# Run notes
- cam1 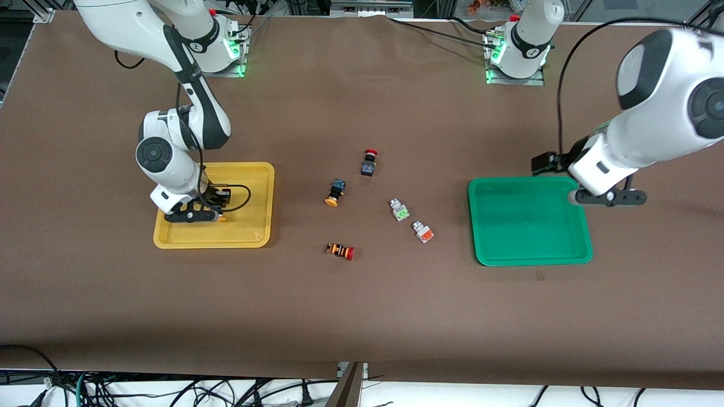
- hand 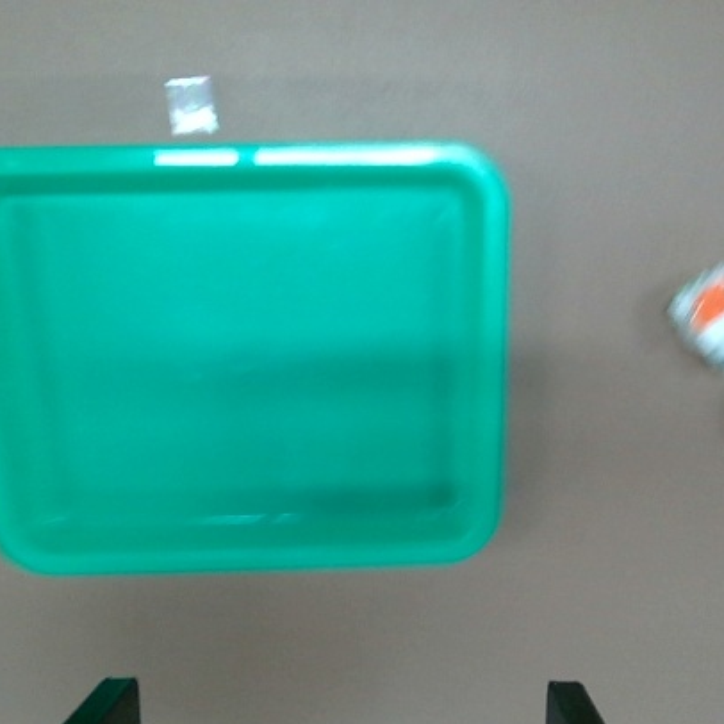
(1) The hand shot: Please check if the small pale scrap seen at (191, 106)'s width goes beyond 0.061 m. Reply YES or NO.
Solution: NO.
